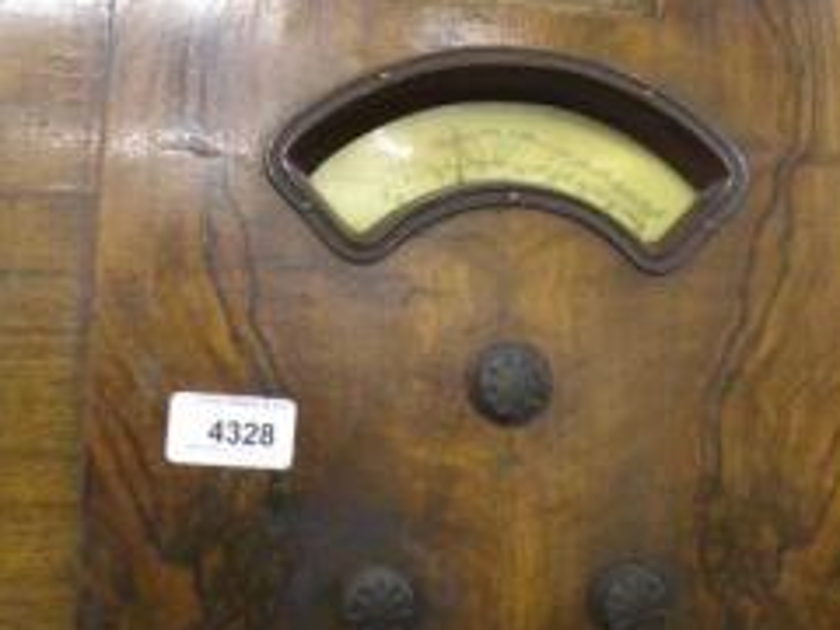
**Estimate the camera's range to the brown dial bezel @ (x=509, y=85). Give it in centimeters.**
Around 83.7 centimeters.

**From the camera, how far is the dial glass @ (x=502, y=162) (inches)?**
Around 32.8 inches.

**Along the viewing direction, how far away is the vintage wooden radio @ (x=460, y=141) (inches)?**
Around 32.8 inches.

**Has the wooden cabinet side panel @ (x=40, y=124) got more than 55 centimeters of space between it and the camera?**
Yes.

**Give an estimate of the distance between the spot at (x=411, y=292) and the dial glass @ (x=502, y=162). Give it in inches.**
Around 2.6 inches.

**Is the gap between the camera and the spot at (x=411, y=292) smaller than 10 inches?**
No.

